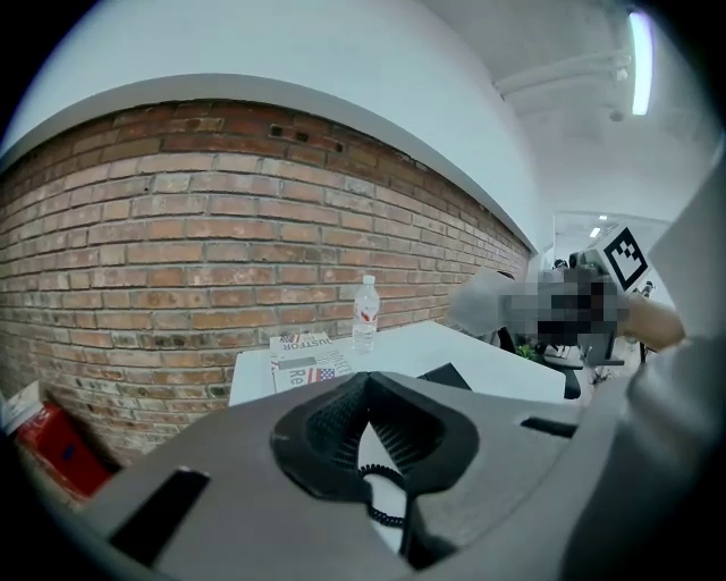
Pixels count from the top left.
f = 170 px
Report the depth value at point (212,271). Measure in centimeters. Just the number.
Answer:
35.1
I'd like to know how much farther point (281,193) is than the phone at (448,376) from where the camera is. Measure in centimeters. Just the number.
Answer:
14.2
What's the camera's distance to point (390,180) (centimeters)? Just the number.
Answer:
56.7
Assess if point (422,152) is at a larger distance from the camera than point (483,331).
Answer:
yes
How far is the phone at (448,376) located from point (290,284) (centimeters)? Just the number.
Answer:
44.1
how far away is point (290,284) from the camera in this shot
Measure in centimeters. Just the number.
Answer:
46.5
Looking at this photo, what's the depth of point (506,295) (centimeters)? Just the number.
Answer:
19.2
